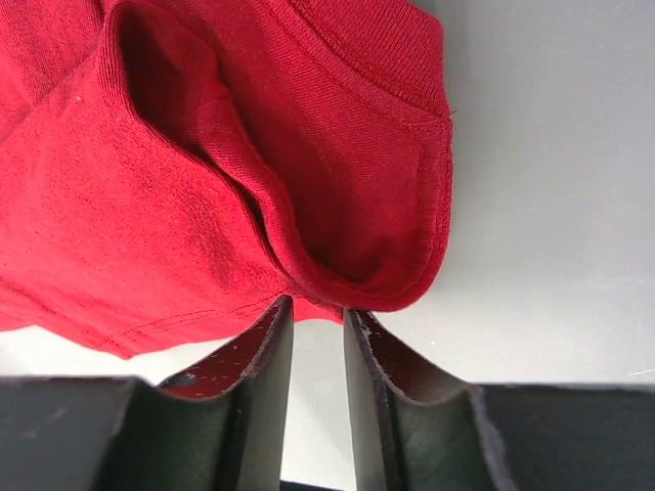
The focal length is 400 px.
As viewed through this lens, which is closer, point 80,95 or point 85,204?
point 80,95

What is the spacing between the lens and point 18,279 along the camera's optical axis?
207 millimetres

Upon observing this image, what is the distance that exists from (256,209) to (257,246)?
0.54 inches

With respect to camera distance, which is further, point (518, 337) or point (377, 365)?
point (518, 337)

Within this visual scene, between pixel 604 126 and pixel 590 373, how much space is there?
9.7 centimetres

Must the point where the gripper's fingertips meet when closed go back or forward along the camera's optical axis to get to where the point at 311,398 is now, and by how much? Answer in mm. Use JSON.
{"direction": "forward", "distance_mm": 77}

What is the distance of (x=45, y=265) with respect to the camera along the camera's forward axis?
0.18m

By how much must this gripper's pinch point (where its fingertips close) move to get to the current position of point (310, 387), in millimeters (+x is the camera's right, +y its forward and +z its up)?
(-6, 71, -56)

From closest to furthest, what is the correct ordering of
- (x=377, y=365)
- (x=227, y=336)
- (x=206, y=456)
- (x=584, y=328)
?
1. (x=206, y=456)
2. (x=377, y=365)
3. (x=584, y=328)
4. (x=227, y=336)

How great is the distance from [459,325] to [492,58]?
0.10m

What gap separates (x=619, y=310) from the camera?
0.422 ft

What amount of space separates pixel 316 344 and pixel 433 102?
0.428ft

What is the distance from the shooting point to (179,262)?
0.15 m

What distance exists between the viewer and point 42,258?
0.578 ft

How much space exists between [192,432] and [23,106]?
15.5cm

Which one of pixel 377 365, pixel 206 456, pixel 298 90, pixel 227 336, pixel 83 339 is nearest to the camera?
pixel 206 456

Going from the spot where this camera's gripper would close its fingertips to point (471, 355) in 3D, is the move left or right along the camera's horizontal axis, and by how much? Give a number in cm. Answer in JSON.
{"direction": "right", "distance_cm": 6.2}

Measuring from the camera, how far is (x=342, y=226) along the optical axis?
13.3 cm

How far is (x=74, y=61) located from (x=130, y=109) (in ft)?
0.11

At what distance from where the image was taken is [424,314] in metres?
0.16

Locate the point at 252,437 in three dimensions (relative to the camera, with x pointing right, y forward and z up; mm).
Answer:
(-13, 67, -32)

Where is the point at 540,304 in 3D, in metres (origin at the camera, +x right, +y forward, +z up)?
(0.074, 0.137, -0.019)

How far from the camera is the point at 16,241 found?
174mm

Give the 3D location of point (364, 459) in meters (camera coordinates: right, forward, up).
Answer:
(0.008, 0.088, -0.047)

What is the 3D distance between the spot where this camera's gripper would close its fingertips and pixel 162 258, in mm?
63

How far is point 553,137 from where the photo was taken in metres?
0.10

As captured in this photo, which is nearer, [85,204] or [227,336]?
[85,204]
